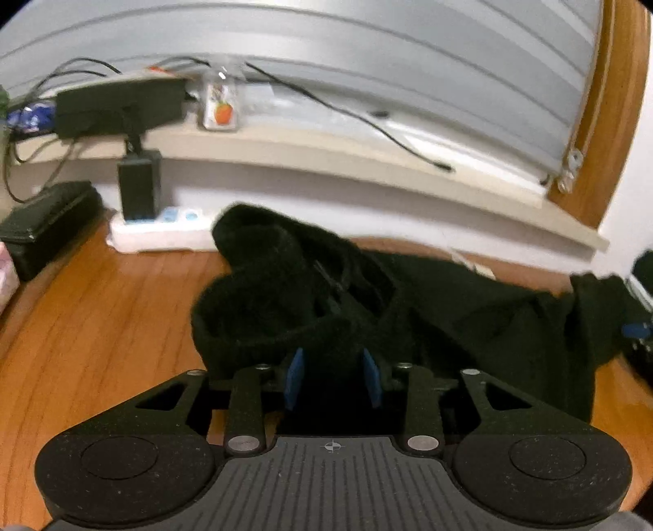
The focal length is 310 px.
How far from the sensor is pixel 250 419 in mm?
69

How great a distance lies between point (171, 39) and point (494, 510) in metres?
0.49

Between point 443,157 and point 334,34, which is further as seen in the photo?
point 443,157

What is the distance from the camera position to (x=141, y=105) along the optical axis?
0.728ft

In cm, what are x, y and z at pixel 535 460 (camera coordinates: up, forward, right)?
(-3.8, 4.6, 4.2)

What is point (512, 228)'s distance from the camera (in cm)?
44.2

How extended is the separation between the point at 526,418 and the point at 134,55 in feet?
1.69

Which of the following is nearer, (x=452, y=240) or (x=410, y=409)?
(x=410, y=409)

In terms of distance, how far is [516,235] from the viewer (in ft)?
1.48

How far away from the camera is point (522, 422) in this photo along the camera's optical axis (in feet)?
0.20

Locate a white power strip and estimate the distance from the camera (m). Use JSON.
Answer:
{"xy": [163, 233], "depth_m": 0.272}

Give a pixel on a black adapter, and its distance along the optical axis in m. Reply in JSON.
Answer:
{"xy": [138, 188], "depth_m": 0.246}

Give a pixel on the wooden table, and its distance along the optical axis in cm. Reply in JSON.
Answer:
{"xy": [102, 327], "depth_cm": 18.8}

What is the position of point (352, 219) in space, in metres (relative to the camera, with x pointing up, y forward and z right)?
(0.078, 0.394, 0.021)

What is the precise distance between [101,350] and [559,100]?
72.1 cm

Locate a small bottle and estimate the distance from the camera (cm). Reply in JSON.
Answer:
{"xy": [220, 106], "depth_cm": 26.0}

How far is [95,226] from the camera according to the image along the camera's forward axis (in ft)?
0.94

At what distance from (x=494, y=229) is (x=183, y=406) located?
482mm

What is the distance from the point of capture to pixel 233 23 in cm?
27.7

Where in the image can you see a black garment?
[448,302]

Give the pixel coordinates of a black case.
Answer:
(45, 229)

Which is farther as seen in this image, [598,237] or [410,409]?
[598,237]

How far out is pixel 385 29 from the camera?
1.014 ft
